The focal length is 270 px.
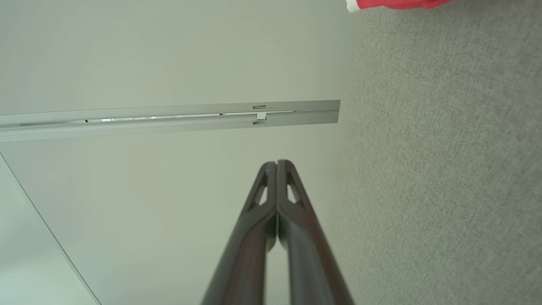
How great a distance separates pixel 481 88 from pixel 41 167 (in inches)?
39.40

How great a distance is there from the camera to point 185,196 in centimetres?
86.4

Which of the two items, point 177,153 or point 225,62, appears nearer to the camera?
point 225,62

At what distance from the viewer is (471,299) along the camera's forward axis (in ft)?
0.54

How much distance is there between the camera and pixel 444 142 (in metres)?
0.18

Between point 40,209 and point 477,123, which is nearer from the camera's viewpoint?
point 477,123

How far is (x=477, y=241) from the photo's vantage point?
15.7cm

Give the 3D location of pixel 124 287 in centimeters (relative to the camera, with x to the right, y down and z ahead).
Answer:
(-58.9, 54.5, 108.5)

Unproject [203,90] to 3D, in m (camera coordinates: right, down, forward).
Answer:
(-0.170, -0.158, 0.688)

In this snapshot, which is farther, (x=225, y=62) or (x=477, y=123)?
(x=225, y=62)

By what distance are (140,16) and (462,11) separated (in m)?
0.62

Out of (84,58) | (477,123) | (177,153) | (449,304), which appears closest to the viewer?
(477,123)

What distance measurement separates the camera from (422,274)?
0.21m

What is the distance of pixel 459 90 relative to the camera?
16.3 cm

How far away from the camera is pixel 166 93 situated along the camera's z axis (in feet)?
2.24

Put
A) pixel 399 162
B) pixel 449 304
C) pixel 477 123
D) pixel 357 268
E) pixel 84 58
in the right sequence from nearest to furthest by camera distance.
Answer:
pixel 477 123 → pixel 449 304 → pixel 399 162 → pixel 357 268 → pixel 84 58

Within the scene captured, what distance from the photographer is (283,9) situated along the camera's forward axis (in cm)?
60.2

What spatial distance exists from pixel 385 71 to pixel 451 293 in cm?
18.4

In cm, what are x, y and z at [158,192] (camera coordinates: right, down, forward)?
(-34.9, 12.4, 84.6)

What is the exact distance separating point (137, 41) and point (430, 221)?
2.180 ft

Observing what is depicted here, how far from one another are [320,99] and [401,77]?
51.2 cm

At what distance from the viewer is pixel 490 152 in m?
0.14

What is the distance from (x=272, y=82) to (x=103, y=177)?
1.870ft
